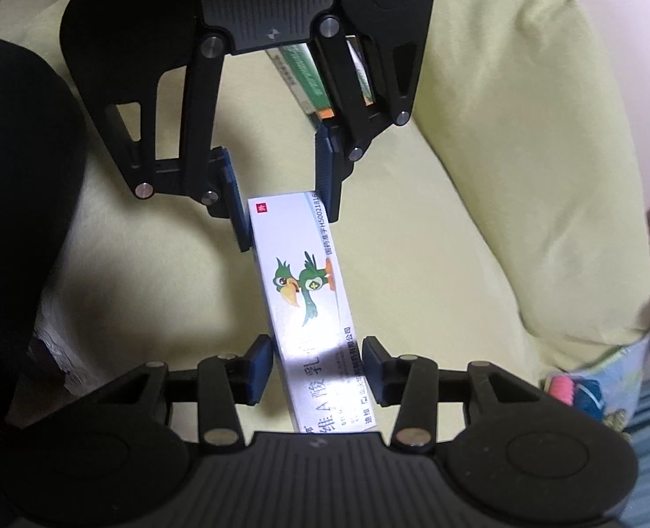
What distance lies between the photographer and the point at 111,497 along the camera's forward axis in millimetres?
34

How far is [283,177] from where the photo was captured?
256 millimetres

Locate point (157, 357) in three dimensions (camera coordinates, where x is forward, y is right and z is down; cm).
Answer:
(14.5, -8.4, 4.7)

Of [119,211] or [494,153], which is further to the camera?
[494,153]

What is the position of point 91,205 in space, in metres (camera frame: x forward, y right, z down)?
(0.135, -0.119, -0.030)

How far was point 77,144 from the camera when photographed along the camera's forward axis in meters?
0.128

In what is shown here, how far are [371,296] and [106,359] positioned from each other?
22.3 centimetres

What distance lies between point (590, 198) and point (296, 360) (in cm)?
68.3

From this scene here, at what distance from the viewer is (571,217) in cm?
53.6

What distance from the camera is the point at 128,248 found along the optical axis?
148mm

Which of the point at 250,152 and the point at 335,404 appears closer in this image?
the point at 335,404

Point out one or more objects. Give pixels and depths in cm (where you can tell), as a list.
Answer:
- cushion (457, 200): 57.1 cm
- dark sleeve (11, 200)

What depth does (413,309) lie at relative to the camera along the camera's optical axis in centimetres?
34.5

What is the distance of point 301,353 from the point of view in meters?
0.127

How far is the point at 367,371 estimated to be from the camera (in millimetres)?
124

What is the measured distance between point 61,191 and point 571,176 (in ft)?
2.388

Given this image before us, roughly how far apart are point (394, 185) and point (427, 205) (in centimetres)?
8.6
